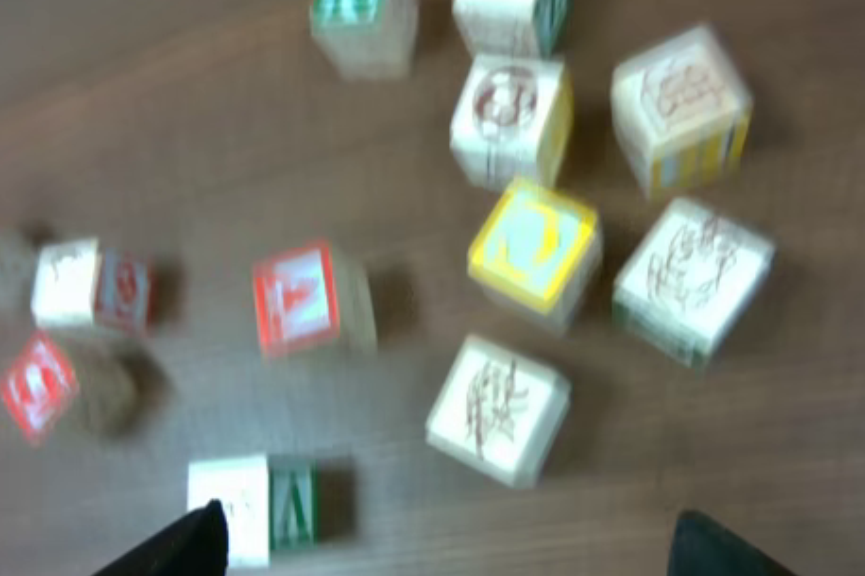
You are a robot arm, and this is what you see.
### What's the remaining forward stroke to the pale cube at (505, 397) in centimeters?
7.7 cm

### How far left/right must the TCP travel to sit in line with the pale cube at (505, 397) in centimeters?
right by 1.6 cm

